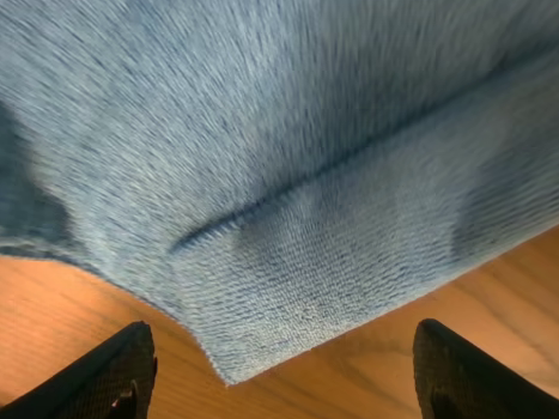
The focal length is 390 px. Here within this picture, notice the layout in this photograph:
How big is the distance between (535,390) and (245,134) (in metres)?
0.094

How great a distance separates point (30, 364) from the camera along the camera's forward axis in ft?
0.635

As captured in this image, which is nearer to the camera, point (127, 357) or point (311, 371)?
point (127, 357)

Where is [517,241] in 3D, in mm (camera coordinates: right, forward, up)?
(78, 127, -10)

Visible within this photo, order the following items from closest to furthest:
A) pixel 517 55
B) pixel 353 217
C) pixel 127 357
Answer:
1. pixel 127 357
2. pixel 517 55
3. pixel 353 217

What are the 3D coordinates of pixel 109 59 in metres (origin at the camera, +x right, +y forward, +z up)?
(-0.050, 0.112, 0.044)

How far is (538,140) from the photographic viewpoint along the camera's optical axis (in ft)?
0.364

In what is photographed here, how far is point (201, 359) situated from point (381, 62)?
0.481 feet

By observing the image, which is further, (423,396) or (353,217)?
(353,217)

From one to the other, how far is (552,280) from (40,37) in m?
0.188

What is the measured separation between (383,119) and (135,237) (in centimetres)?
9.7

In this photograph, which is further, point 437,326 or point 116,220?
point 116,220

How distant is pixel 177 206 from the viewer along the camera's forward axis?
137 mm

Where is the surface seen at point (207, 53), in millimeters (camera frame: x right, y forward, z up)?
(-20, 109, 44)

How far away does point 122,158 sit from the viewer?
0.129 metres

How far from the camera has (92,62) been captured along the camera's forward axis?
0.371ft

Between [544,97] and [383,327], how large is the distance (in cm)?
10.0

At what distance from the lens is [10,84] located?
11.9 cm

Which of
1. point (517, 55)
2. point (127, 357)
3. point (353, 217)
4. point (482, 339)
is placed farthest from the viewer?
point (482, 339)

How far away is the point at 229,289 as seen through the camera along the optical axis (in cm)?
15.0

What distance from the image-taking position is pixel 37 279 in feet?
0.533

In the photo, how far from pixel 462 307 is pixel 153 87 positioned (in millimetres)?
136

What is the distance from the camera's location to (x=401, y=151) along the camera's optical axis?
118mm
